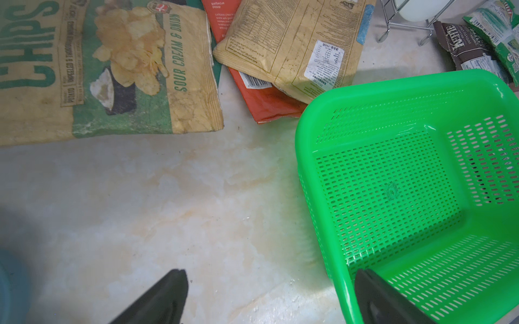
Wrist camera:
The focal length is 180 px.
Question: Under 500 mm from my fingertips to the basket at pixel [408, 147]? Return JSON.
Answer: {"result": true}

